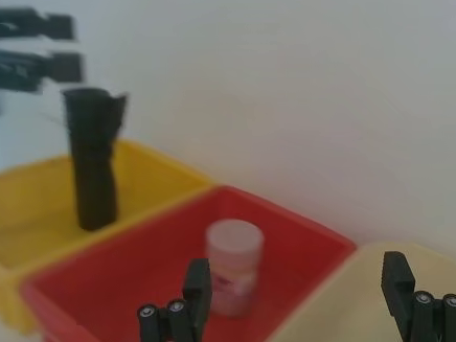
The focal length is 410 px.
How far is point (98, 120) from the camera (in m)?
0.422
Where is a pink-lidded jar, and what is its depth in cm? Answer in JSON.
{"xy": [233, 240], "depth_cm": 36.6}
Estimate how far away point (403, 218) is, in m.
0.442
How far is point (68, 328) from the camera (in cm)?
27.4
